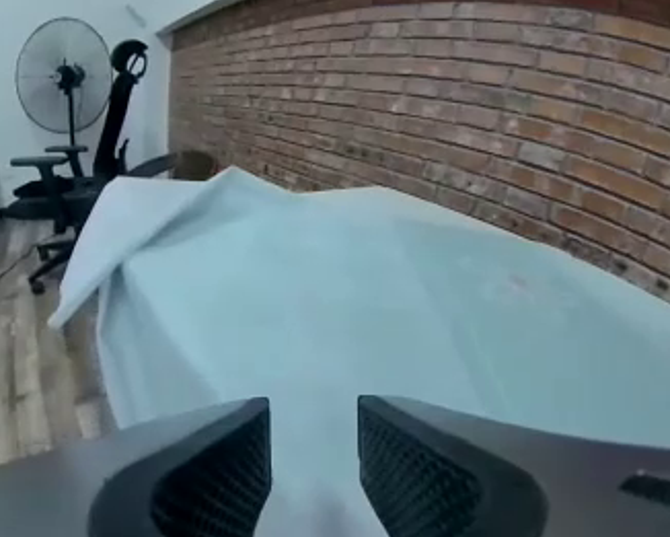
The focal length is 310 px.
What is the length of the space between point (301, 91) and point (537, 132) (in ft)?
3.001

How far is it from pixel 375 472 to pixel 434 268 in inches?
11.87

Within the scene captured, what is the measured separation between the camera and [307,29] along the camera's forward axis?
105.5cm

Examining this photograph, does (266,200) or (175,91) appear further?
(175,91)

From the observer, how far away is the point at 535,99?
25.27 inches

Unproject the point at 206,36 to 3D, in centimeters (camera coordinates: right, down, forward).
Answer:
(-80.6, -148.2, 156.9)

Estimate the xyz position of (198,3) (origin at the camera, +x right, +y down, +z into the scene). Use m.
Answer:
(-0.756, -1.498, 1.298)

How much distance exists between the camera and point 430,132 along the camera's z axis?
2.812ft

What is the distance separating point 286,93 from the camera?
48.09 inches

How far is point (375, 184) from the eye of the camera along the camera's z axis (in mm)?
1041

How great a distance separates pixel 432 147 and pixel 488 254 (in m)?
0.540

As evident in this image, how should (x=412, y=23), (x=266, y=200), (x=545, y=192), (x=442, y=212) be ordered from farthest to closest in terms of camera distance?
(x=412, y=23)
(x=545, y=192)
(x=442, y=212)
(x=266, y=200)

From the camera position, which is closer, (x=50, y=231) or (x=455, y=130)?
(x=455, y=130)

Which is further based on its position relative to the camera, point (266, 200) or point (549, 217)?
point (549, 217)

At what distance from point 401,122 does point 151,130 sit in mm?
2332

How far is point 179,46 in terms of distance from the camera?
1.861 m

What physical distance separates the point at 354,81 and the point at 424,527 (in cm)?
117.0

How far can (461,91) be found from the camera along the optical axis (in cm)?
76.0

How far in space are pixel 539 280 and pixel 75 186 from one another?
1745 millimetres

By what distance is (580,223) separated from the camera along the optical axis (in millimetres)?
650

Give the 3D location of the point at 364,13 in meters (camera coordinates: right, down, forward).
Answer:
(0.116, -0.878, 0.874)

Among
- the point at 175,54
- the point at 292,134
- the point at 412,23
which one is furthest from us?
the point at 175,54

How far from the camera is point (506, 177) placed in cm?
74.7
